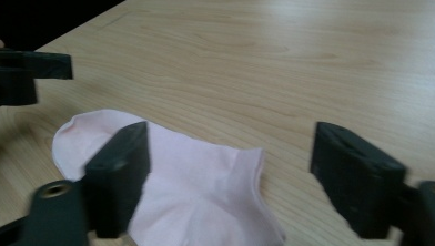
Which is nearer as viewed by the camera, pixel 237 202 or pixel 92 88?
pixel 237 202

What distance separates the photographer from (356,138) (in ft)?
0.271

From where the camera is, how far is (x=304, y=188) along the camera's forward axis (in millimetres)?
154

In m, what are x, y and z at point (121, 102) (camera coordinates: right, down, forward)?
(-0.105, -0.022, 0.260)

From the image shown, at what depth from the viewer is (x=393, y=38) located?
0.243 m

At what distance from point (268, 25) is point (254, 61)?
0.269 feet

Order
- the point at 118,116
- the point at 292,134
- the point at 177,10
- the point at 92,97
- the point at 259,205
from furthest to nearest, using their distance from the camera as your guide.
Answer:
the point at 177,10 → the point at 92,97 → the point at 118,116 → the point at 292,134 → the point at 259,205

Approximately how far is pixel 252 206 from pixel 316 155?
60mm

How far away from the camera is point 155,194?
6.40 inches

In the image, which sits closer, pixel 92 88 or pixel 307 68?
pixel 307 68

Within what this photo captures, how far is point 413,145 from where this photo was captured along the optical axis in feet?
0.526

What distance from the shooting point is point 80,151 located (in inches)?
7.99

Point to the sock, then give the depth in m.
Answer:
[199,191], 0.159 m

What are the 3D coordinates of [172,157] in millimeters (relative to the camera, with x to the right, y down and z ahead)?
(-34, 25, 180)

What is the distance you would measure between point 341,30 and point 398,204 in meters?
0.256

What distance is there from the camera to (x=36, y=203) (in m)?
0.058

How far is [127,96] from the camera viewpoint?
0.267 metres

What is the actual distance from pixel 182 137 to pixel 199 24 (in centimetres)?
23.4
